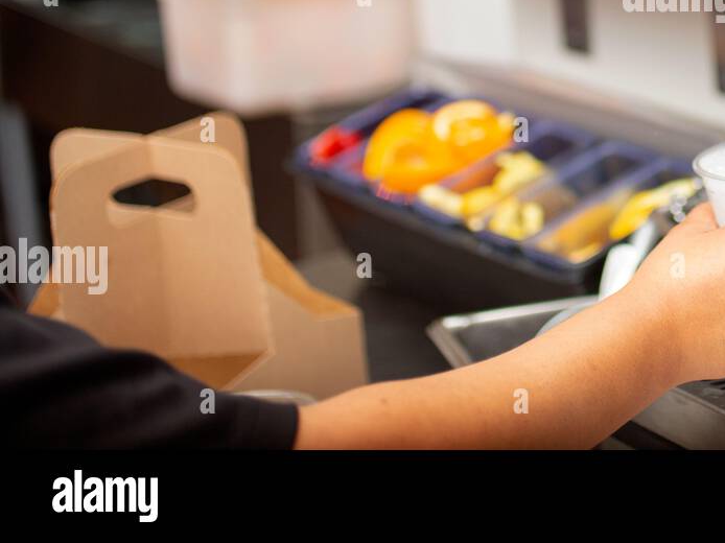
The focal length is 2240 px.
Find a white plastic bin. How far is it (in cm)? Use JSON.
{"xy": [281, 16], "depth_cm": 222.6}
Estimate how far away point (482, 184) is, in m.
1.775
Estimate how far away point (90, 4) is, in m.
3.033
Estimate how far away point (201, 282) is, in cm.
148.7
